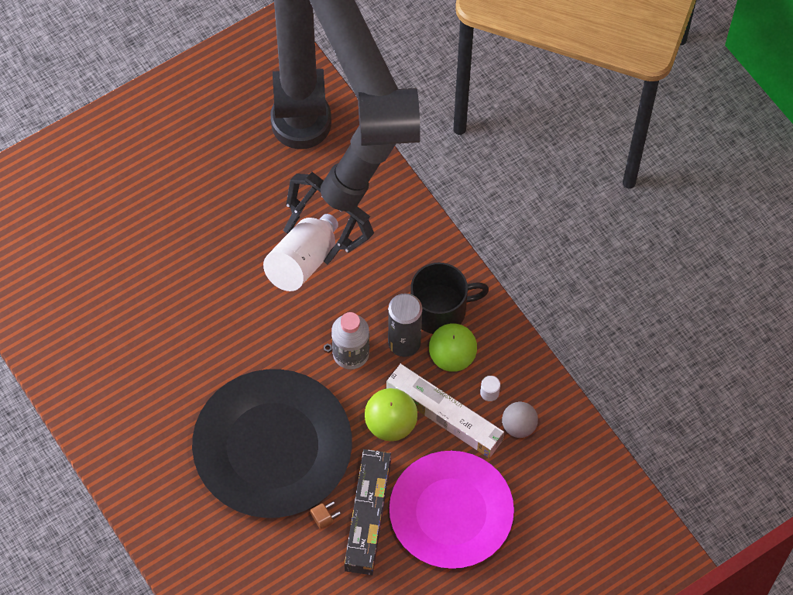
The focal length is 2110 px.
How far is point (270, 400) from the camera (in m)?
3.364
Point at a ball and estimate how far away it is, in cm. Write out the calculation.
Pixel: (520, 419)
Edge pixels: (502, 419), (537, 419)
Size in pixels = 537 - 502 = 35 px
Physical size: about 5.6 cm
Distance = focal length * physical size / size in pixels = 2110 * 5.6 / 35 = 337.6 cm
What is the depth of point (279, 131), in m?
3.547
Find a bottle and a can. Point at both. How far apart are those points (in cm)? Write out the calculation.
Bottle: pixel (300, 252), depth: about 317.4 cm
Can: pixel (404, 325), depth: about 329.0 cm
Difference in the image plane: about 19.1 cm
Depth difference = 329.0 - 317.4 = 11.6 cm
Distance = sqrt(difference in the image plane^2 + depth difference^2) = sqrt(19.1^2 + 11.6^2) = 22.3 cm
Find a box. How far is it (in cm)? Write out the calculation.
Pixel: (368, 512)
Edge pixels: (358, 572), (377, 450)
Size in pixels = sqrt((377 - 358)^2 + (572 - 450)^2) = 123 px
Physical size: about 19.6 cm
Distance = focal length * physical size / size in pixels = 2110 * 19.6 / 123 = 336.2 cm
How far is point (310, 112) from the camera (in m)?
3.484
